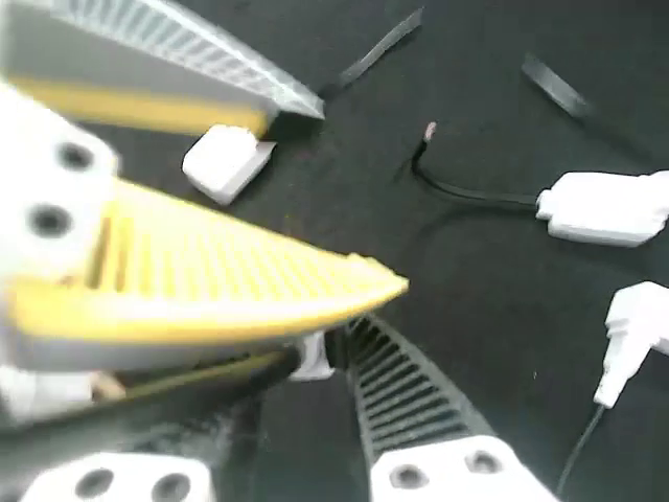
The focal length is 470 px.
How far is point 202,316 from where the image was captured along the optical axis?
64 mm

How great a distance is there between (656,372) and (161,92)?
0.831 feet

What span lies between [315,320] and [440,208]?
201mm

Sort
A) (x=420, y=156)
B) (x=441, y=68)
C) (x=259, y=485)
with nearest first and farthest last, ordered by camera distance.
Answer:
(x=259, y=485) → (x=420, y=156) → (x=441, y=68)

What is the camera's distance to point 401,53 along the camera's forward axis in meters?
0.305

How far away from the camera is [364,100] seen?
292mm

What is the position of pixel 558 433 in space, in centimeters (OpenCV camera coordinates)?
(10.7, 8.8, 22.2)

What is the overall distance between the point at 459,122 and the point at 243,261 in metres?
0.243

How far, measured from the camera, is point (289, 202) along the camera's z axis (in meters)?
0.266

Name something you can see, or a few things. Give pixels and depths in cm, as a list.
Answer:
- small white block (225,162): 25.4 cm

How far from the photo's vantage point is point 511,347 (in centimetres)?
23.7

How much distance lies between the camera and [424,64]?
302mm

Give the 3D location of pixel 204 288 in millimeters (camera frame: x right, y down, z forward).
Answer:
(-17, 6, 66)

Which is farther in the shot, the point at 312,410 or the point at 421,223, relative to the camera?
the point at 421,223

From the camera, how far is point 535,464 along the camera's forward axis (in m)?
0.217

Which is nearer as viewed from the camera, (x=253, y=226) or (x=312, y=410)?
(x=312, y=410)

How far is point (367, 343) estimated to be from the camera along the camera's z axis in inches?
4.37

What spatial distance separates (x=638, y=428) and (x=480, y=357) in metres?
0.078
